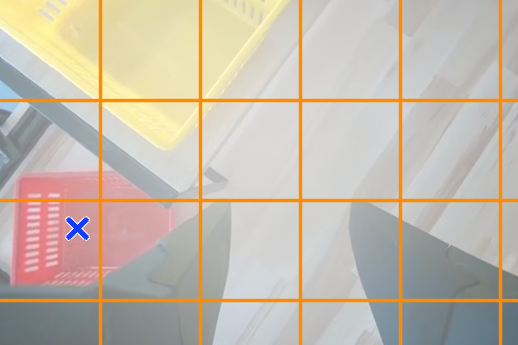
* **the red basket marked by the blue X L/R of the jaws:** left
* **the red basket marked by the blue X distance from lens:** 384 mm
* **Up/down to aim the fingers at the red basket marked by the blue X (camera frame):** down
